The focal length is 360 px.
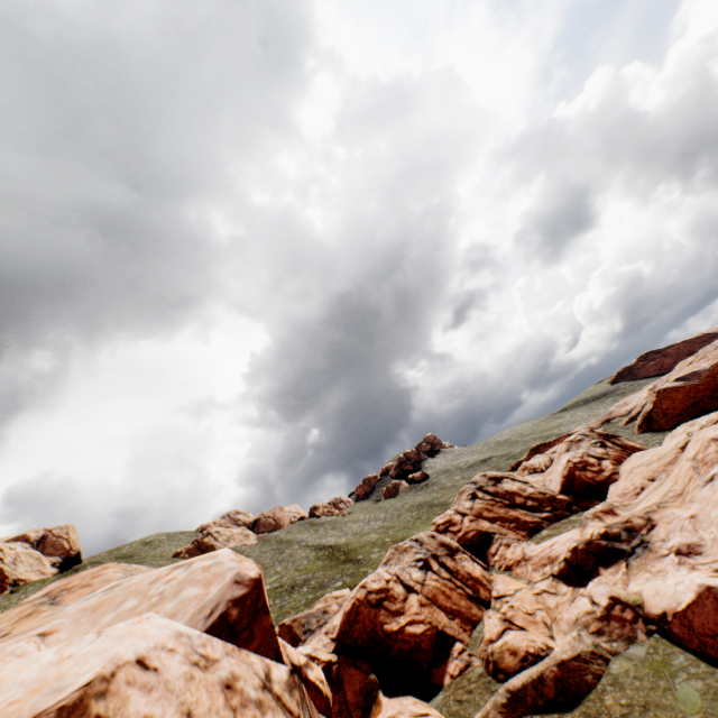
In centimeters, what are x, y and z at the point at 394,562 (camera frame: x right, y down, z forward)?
(329, 1895, 3341)

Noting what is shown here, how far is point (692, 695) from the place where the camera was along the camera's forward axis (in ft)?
52.8

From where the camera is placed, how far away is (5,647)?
11.2 m

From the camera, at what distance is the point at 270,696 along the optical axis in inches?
308

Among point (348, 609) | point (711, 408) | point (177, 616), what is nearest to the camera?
point (177, 616)

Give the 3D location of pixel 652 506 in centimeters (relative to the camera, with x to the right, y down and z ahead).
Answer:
(2295, 1154, 2808)

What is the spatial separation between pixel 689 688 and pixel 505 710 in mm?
8676

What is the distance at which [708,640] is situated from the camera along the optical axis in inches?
693

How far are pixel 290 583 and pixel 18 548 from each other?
65.5m

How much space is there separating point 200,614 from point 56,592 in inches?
440

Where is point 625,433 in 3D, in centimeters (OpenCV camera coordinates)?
(4384, 1227, 5906)

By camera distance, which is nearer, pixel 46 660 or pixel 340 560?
pixel 46 660

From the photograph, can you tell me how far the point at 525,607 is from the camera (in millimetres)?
26344

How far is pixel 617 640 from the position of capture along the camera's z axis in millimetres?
20547

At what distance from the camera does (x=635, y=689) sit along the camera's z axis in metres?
17.5

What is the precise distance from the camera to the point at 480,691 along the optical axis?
21.7 meters

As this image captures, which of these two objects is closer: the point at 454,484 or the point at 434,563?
the point at 434,563

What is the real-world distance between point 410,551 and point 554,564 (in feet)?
39.8

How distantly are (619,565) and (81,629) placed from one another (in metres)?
31.7

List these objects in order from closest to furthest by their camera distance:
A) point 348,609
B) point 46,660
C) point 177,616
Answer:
1. point 46,660
2. point 177,616
3. point 348,609

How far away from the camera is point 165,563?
74938mm

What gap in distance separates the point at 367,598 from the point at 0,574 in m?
82.1
